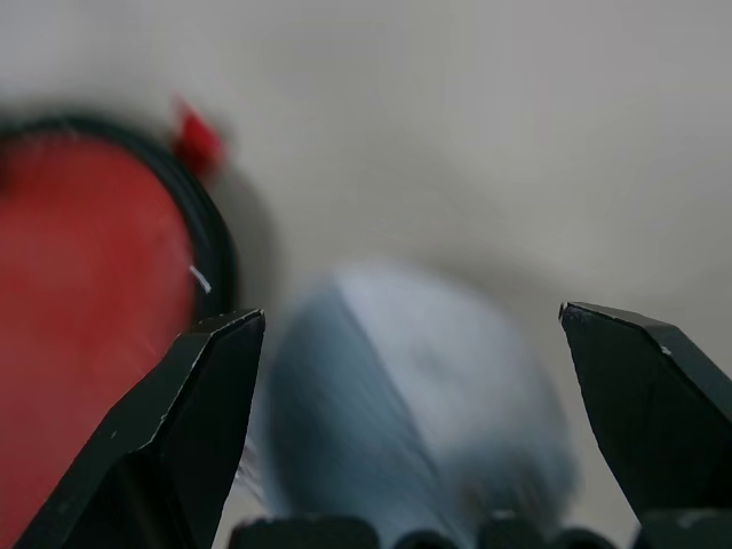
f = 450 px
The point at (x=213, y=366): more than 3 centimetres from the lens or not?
yes

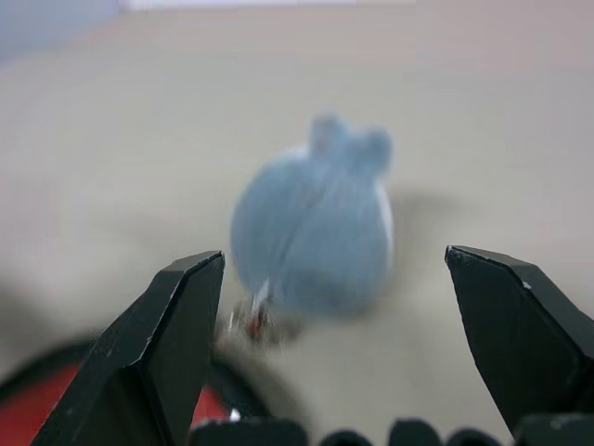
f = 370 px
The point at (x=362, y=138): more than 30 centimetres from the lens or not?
no

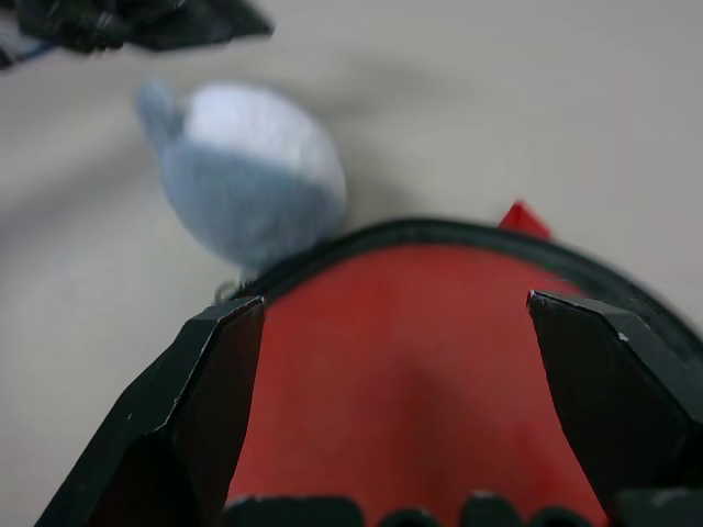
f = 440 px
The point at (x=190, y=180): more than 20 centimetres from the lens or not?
no

